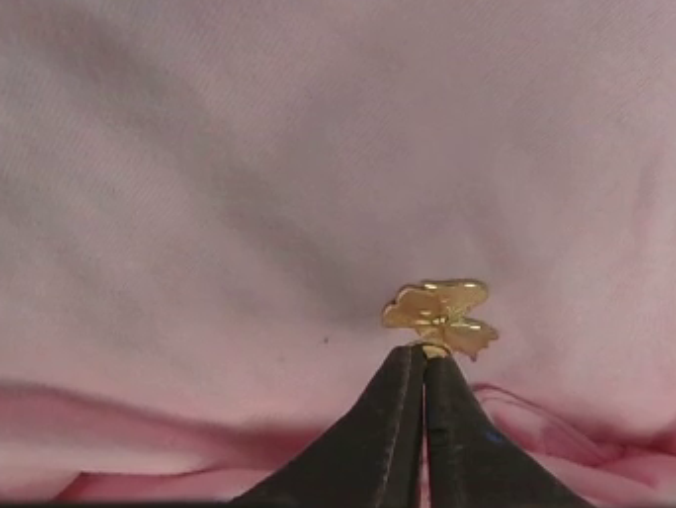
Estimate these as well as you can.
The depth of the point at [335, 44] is 11 centimeters.
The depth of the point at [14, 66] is 11 centimeters.
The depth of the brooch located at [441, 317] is 16 centimeters.
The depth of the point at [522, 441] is 19 centimeters.
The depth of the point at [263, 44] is 11 centimeters.
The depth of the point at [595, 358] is 18 centimeters.
